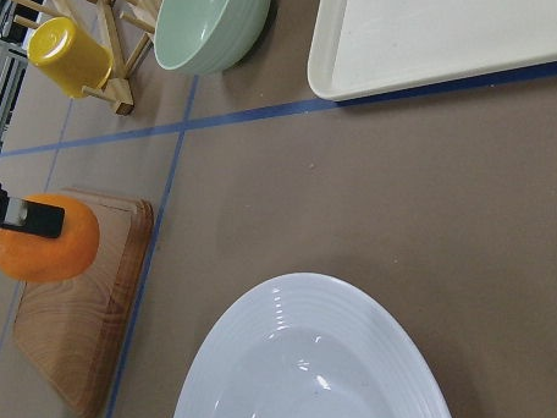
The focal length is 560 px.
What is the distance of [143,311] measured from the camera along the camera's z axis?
0.524 metres

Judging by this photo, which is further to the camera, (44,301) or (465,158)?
(44,301)

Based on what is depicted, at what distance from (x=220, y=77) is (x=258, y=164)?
12.8 centimetres

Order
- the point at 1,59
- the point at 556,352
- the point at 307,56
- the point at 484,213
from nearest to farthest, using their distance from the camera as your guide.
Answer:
the point at 556,352 → the point at 484,213 → the point at 307,56 → the point at 1,59

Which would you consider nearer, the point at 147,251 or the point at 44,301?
the point at 147,251

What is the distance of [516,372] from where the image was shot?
24.5 cm

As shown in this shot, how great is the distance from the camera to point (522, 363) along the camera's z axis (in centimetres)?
24.4

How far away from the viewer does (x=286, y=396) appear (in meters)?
0.336

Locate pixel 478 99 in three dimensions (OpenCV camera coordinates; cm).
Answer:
(10.6, -5.8, 29.3)

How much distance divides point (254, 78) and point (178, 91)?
0.139 m

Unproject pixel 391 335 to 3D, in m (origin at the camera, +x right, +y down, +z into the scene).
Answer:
(0.052, 0.058, 0.259)

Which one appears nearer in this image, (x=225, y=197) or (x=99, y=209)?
(x=225, y=197)

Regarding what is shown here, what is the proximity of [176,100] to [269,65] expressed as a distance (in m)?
0.157

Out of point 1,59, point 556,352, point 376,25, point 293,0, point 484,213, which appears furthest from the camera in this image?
point 1,59

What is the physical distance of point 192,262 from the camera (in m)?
0.479

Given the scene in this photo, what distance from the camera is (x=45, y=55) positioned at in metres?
0.630

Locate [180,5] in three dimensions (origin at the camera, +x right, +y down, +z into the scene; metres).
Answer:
(-0.092, -0.191, 0.523)

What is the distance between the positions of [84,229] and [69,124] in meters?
0.456

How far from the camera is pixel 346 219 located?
34.9 centimetres

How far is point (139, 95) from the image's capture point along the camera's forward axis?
2.179 ft

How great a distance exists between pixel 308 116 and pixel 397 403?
218mm

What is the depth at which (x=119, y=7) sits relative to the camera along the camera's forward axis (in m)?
0.813

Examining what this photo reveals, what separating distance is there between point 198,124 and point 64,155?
0.386 metres
